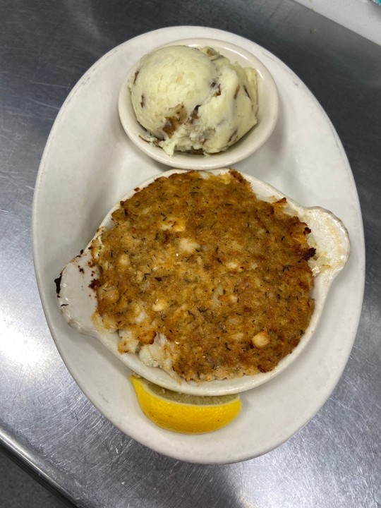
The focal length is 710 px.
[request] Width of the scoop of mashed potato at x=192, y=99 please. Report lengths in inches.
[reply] Somewhere near 3.6 in.
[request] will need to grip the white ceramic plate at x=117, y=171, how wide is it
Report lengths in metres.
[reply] About 0.244 m across.
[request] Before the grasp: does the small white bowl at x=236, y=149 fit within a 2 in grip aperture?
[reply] No
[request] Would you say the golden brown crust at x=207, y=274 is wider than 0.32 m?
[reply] No
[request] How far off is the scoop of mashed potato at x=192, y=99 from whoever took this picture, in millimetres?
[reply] Looks like 493 mm.
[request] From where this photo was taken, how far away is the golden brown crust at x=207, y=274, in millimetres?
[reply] It's 471 mm away.
